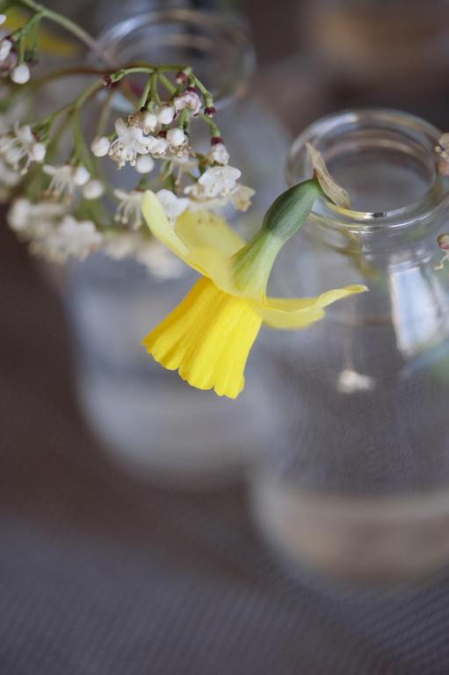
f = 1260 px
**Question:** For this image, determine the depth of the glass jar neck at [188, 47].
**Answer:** about 36.2 centimetres

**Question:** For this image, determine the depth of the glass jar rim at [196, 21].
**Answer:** about 35.0 centimetres

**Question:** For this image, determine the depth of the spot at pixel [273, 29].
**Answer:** about 50.0 centimetres

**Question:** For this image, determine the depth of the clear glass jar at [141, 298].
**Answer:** about 41.1 centimetres

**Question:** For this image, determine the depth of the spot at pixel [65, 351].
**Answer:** about 45.5 centimetres

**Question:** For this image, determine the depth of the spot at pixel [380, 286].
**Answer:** about 30.6 centimetres

